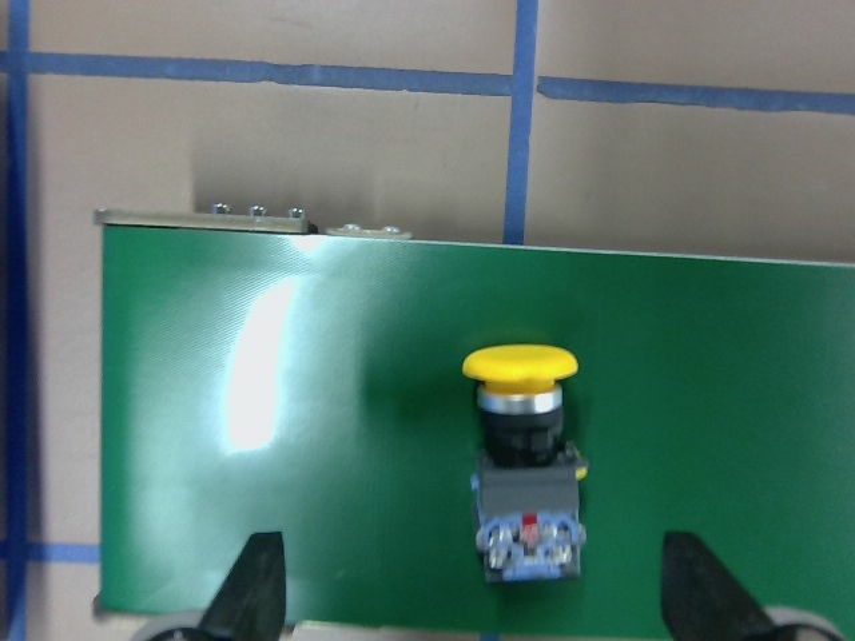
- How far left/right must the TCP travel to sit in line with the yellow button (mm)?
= 15 right
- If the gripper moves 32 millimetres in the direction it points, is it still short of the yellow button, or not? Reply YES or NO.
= YES
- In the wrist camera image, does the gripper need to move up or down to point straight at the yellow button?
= up
